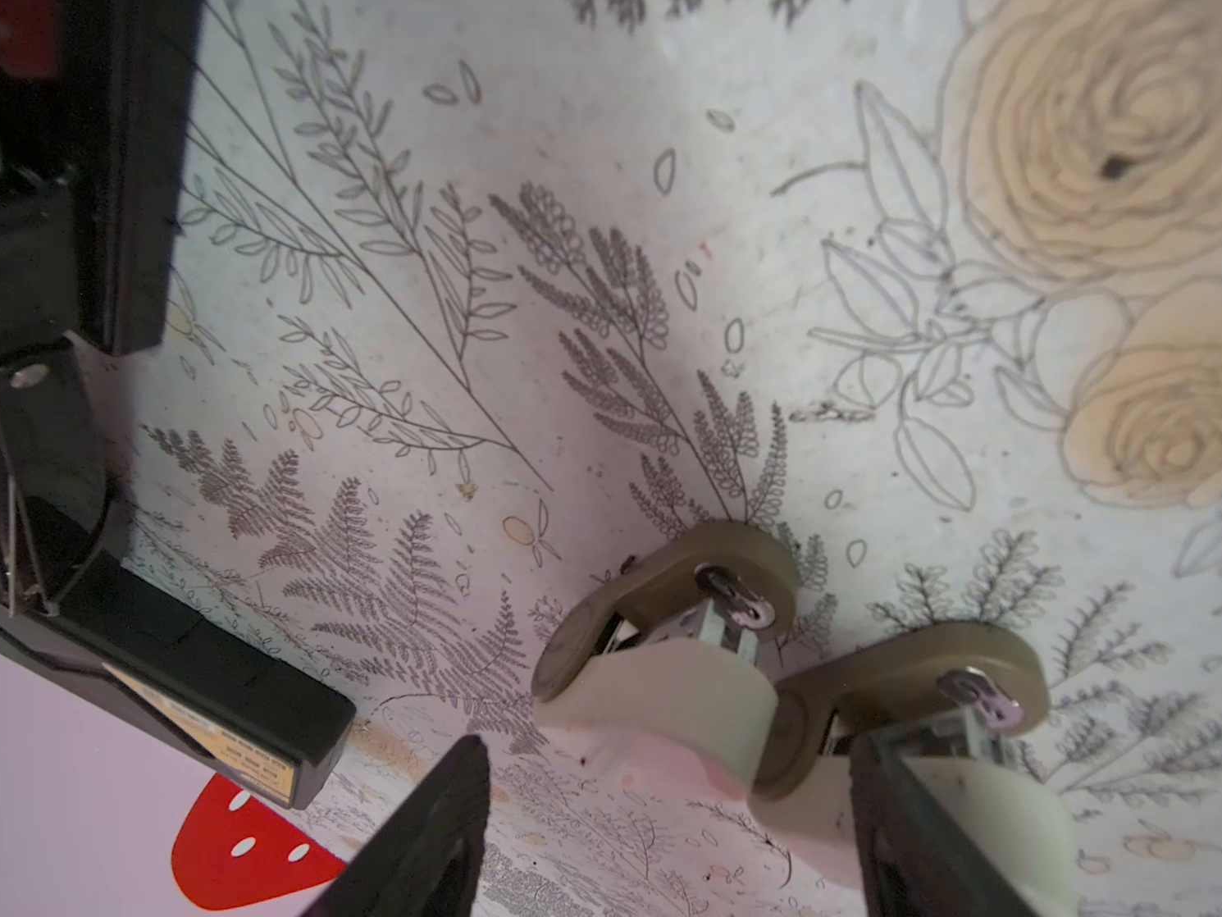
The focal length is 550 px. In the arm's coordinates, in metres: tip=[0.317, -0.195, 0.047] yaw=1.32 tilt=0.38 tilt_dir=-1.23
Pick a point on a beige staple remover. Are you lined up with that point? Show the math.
Beige staple remover: at (760, 682)
Going straight down, the gripper lands at: (722, 581)
Error right in the picture ≈ 0.012 m
Error up in the picture ≈ 0.013 m, after correcting for the viewing angle (in raw pixels, the point is below the landing spot)
Picture right, in the arm's axes = (cos(yaw), sin(yaw)) = (cos(1.32), sin(1.32)) = (0.248, 0.969)
Picture up, in the arm's axes = (-sin(yaw), cos(yaw)) = (-0.969, 0.248)
Move = error right · picture right + error up · picture up = 0.012 · (0.248, 0.969) + 0.013 · (-0.969, 0.248) = (-0.010, 0.015) m
Target = tip + move = (0.317, -0.195) + (-0.010, 0.015) = (0.307, -0.180) m
Length of the move = √((-0.010)² + 0.015²) = 0.018 m
Lined up (within 0.02 m)? 0.018 < 0.02, so yes
